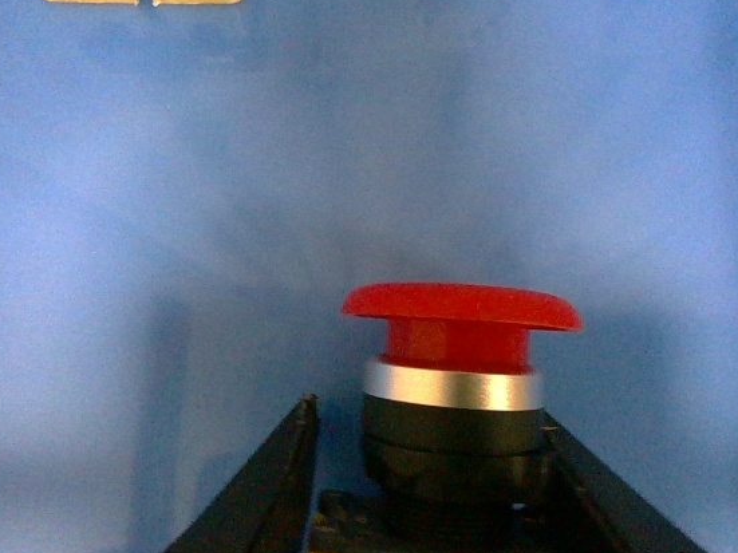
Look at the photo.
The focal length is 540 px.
- the button located at (460, 362) distance from the blue tray located at (135, 204): 79 mm
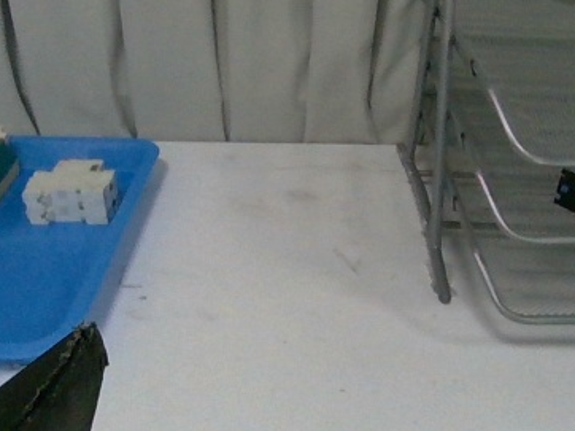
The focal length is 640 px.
- the white worktop located at (294, 336) distance from the white block located at (73, 196): 251 mm
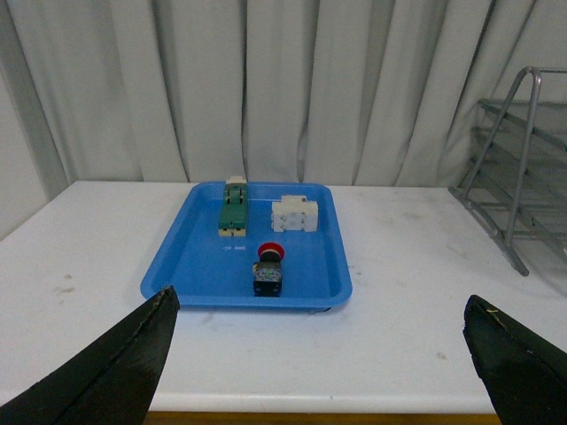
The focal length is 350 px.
- the blue tray located at (196, 270) distance from the button located at (267, 270): 118 mm
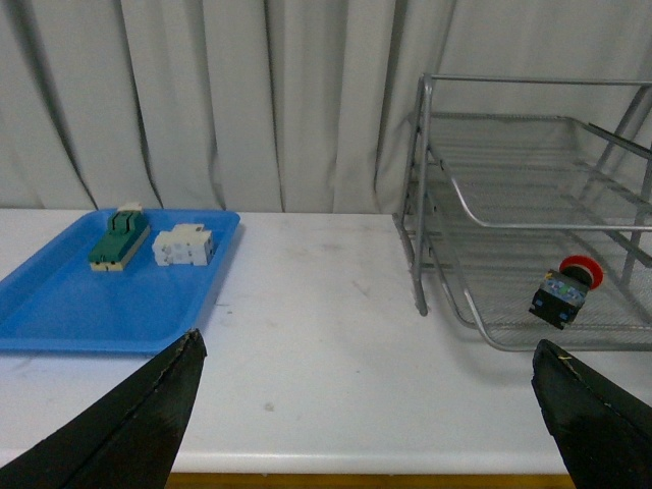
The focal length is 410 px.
- the rack located at (420, 203) distance from the button located at (565, 290): 206 mm
